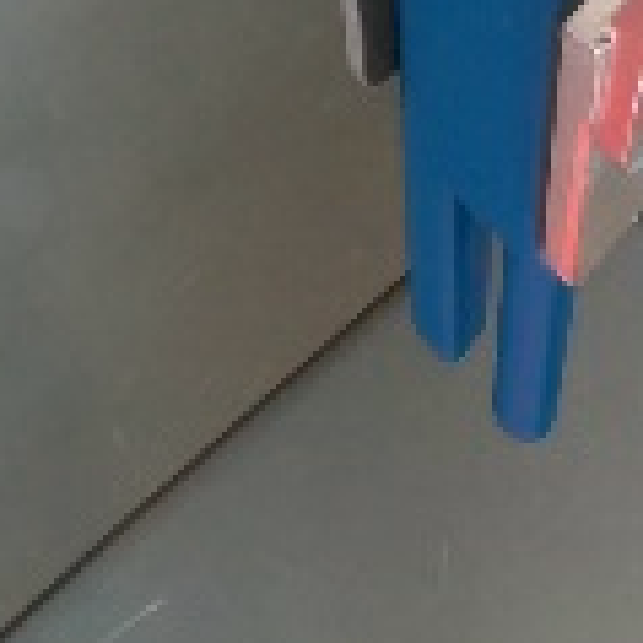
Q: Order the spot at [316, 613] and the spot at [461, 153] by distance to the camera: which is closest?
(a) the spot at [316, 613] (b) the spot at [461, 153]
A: b
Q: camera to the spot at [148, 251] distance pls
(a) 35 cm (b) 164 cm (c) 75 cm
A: a
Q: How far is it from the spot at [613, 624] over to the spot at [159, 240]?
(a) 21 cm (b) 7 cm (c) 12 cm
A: a
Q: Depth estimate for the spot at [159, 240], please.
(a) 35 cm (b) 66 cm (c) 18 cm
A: a
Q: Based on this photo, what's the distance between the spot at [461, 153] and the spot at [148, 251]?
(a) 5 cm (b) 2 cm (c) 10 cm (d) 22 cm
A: d
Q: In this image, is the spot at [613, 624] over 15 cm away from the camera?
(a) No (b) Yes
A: b
